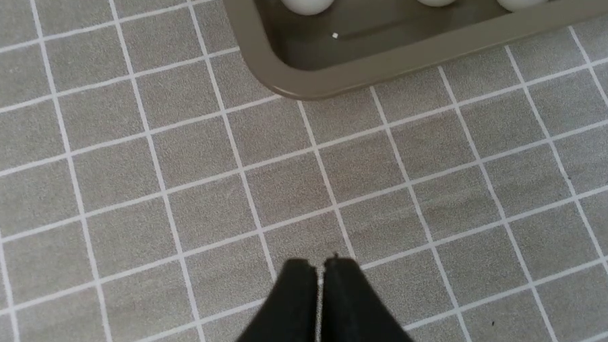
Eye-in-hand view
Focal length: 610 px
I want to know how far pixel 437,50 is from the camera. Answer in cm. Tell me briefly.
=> 30.0 cm from the camera.
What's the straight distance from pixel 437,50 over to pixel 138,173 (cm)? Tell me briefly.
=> 18.9 cm
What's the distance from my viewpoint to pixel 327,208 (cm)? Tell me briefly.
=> Around 36.7 cm.
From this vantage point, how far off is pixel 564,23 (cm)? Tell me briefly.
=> Roughly 31.3 cm.
